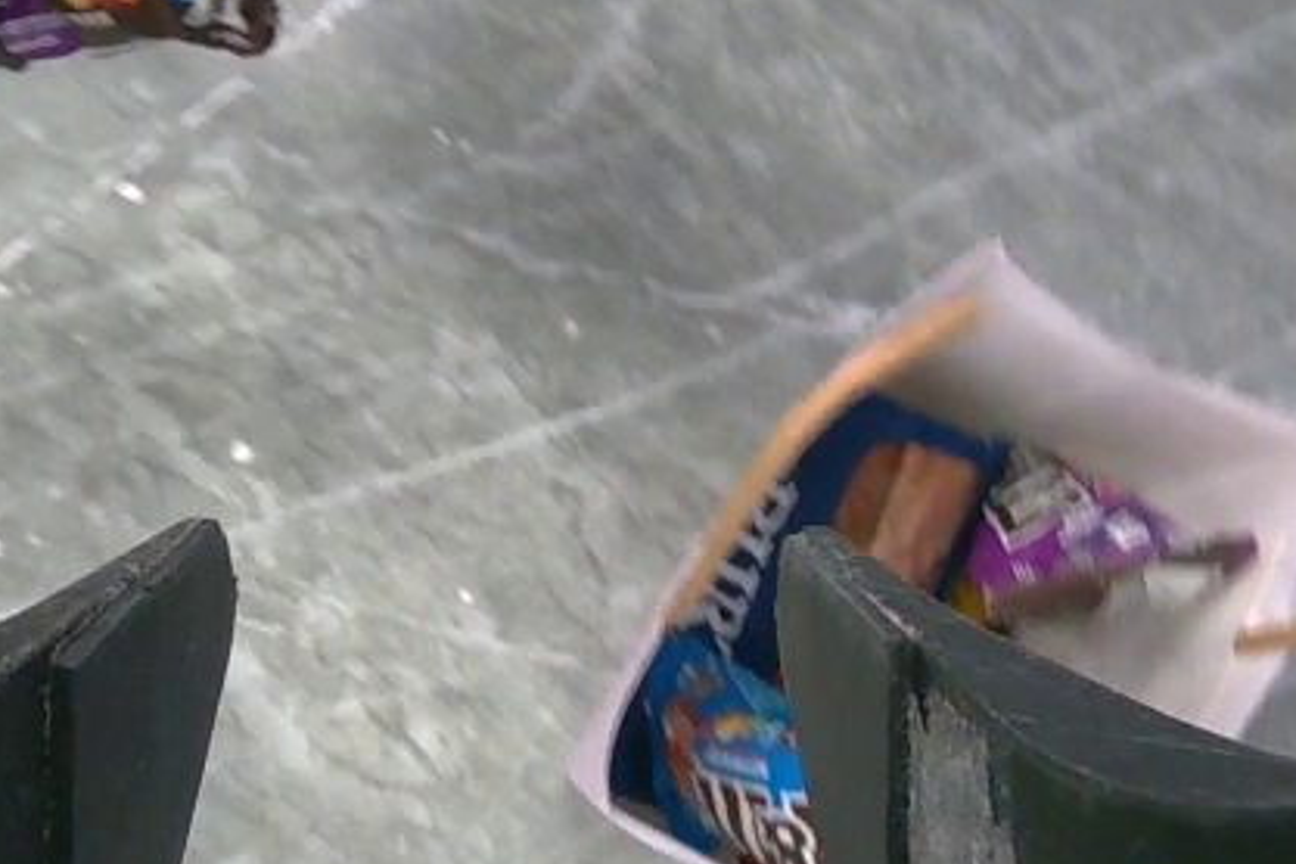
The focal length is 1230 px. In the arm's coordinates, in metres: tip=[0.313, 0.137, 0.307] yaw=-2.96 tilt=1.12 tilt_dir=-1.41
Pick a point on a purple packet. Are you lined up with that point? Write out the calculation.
Purple packet: at (1058, 539)
Where the gripper would land, going straight down: (508, 641)
Error right in the image ≈ 0.129 m
Error up in the image ≈ 0.017 m
Image right, in the arm's axes = (cos(yaw), sin(yaw)) = (cos(-2.96), sin(-2.96)) = (-0.984, -0.181)
Image up, in the arm's axes = (-sin(yaw), cos(yaw)) = (0.181, -0.984)
Move = error right × image right + error up × image up = 0.129 × (-0.984, -0.181) + 0.017 × (0.181, -0.984) = (-0.124, -0.040) m
Target = tip + move = (0.313, 0.137) + (-0.124, -0.040) = (0.189, 0.097) m
Length of the move = √((-0.124)² + (-0.040)²) = 0.130 m
Lined up (within 0.02 m)? 0.130 ≥ 0.02, so no
